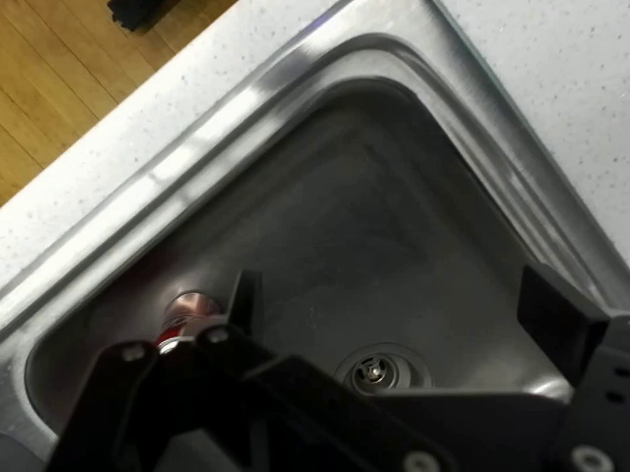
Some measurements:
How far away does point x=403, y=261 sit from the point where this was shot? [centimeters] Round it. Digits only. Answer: 50
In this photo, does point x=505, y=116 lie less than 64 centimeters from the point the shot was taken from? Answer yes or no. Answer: Yes
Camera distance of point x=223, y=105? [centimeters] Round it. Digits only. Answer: 31
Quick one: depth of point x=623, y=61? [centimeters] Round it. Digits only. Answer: 35
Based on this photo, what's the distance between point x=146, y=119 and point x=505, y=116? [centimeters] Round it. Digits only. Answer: 25
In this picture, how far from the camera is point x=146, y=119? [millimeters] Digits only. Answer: 311
